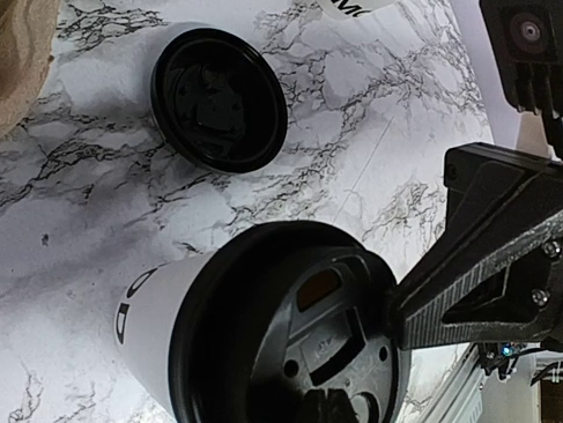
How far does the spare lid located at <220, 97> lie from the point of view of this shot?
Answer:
23.4 centimetres
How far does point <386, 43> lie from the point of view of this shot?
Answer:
38.5 centimetres
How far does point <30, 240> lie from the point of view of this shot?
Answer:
15.6 centimetres
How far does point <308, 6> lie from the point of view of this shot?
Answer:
30.6 centimetres
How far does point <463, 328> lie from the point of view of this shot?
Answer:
11.5 centimetres
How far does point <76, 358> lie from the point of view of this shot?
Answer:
16.1 centimetres
